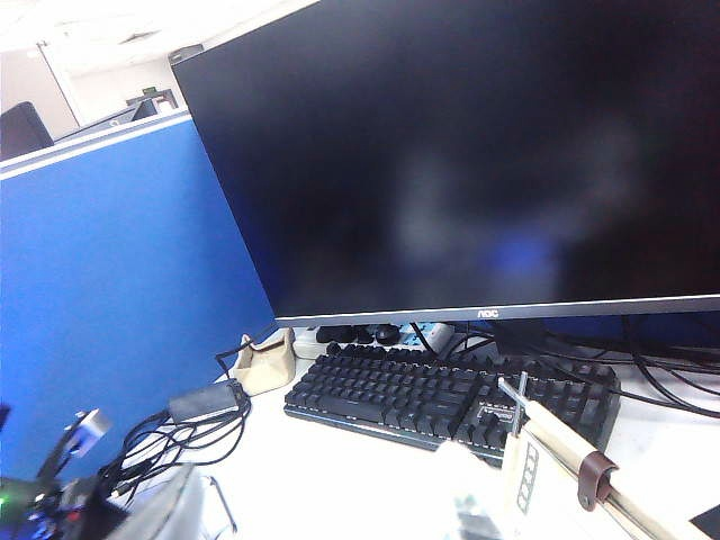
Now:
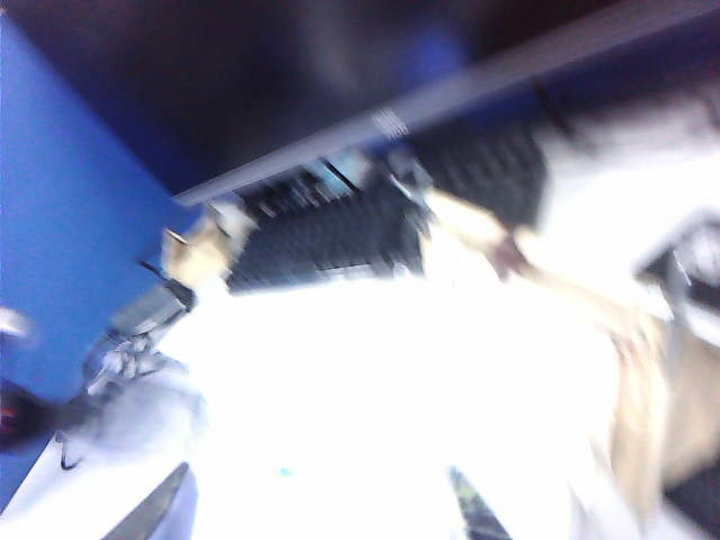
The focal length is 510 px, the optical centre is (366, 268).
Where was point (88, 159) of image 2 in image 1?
[204, 253]
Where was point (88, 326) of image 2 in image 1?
[144, 399]
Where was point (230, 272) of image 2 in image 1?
[290, 389]
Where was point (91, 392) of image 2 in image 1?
[125, 465]
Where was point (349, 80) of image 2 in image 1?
[466, 272]
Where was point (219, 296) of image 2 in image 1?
[275, 413]
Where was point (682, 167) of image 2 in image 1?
out of view
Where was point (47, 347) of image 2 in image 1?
[104, 408]
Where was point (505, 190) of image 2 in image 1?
[580, 408]
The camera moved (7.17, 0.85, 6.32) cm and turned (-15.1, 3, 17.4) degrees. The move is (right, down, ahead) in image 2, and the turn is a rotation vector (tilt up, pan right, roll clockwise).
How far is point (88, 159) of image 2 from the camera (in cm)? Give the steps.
Same point in image 1: (204, 253)
Lens distortion: small
With the camera's turn undone = (204, 253) rotated by (15.1, -3, -17.4) degrees = (151, 172)
Shift in x = 151 − 88 = 63 px
Pixels from centre = 151 − 366 = -215 px
Depth = (focal length × move right − pixels from centre × move ahead) / shift = (510 × 7.17 − (-215) × 6.32) / 63 = (3656.7 − (-1358.8)) / 63 = 5015.5 / 63 = 79.6 cm
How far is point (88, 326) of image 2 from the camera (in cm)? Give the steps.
Same point in image 1: (144, 399)
Lens distortion: small
With the camera's turn undone = (144, 399) rotated by (15.1, -3, -17.4) degrees = (152, 327)
Shift in x = 152 − 88 = 64 px
Pixels from centre = 152 − 366 = -214 px
Depth = (focal length × move right − pixels from centre × move ahead) / shift = (510 × 7.17 − (-214) × 6.32) / 64 = (3656.7 − (-1352.48)) / 64 = 5009.18 / 64 = 78.3 cm
